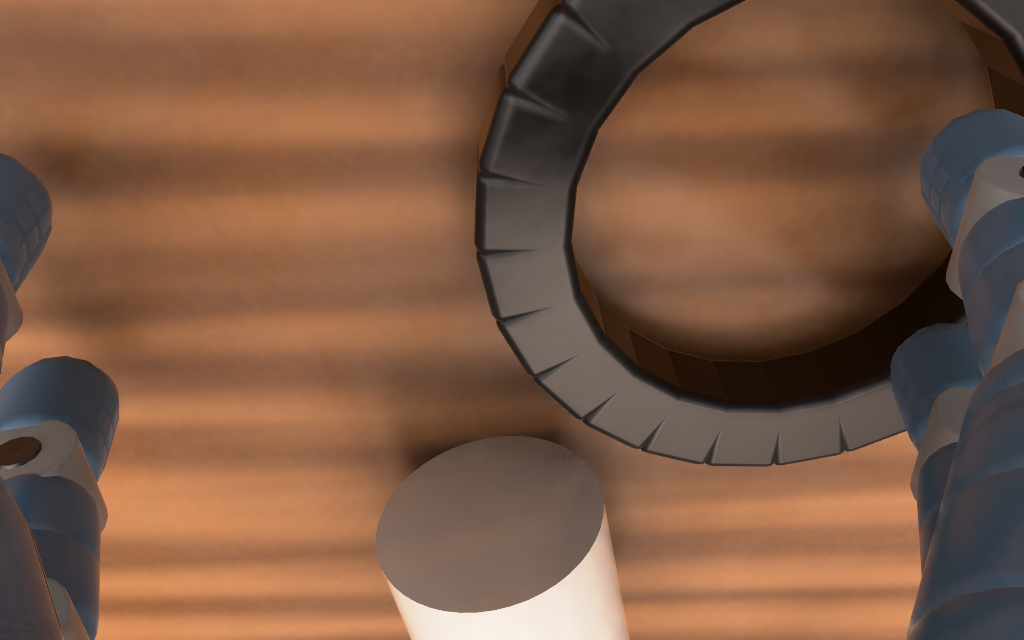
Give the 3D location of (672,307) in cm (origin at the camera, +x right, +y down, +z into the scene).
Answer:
(3.1, -0.2, 15.9)

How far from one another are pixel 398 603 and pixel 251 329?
5.9cm

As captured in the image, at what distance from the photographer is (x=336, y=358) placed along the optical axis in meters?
0.163

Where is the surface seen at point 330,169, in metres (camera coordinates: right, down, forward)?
(-0.031, -0.026, 0.142)

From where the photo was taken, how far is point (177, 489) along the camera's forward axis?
18.0 cm

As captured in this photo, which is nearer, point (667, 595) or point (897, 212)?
point (897, 212)

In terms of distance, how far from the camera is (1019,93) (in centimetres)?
12.7

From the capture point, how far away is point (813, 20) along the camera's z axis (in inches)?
5.16

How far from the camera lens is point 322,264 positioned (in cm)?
15.2

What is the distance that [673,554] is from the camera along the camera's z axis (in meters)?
0.197

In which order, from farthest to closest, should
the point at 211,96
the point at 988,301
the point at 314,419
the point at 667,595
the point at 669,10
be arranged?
the point at 667,595 → the point at 314,419 → the point at 211,96 → the point at 669,10 → the point at 988,301

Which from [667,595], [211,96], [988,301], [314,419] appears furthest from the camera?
[667,595]

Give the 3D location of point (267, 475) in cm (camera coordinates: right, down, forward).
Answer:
(-5.3, 3.4, 17.9)

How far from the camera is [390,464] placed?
0.585 ft

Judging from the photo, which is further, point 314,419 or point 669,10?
point 314,419

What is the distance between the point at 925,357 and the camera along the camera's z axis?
5.33 inches

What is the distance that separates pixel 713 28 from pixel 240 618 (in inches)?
6.78

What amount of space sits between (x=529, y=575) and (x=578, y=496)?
2.0 centimetres

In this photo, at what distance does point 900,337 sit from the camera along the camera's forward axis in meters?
0.153

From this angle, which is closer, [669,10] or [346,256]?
[669,10]

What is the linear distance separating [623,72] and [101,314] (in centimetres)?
10.7

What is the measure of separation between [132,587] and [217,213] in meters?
0.105

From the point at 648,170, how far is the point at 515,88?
3.5cm
